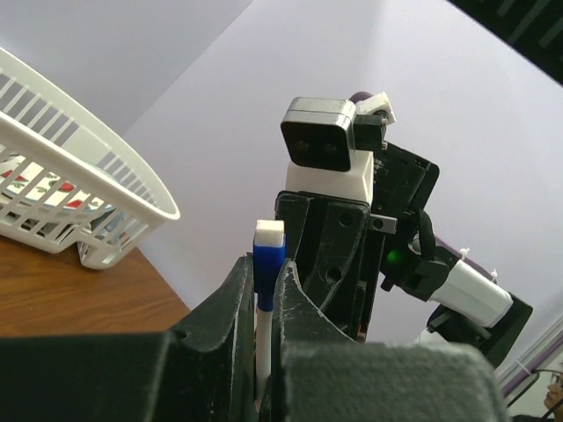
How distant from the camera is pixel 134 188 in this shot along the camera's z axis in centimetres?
71.4

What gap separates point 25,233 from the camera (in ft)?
1.548

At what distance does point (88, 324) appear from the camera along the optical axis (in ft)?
1.541

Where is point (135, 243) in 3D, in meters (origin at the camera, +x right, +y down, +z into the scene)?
(-0.256, 0.051, 0.578)

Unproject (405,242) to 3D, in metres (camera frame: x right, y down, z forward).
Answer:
(0.106, 0.025, 0.306)

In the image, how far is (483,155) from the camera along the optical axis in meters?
0.739

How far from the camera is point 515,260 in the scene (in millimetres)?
705

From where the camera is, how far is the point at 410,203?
277 mm

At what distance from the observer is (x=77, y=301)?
0.489m

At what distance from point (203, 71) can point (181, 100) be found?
9.3 centimetres

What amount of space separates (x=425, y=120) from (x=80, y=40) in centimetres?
72.1

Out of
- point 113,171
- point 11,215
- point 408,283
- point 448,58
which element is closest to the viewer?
point 408,283

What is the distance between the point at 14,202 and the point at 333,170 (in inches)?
16.79

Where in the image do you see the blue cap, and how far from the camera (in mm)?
(268, 257), 135 mm

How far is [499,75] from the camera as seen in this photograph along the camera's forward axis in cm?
75.1

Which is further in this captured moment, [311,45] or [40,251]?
[311,45]

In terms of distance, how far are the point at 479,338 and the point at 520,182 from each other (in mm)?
422

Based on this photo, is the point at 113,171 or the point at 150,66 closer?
the point at 113,171
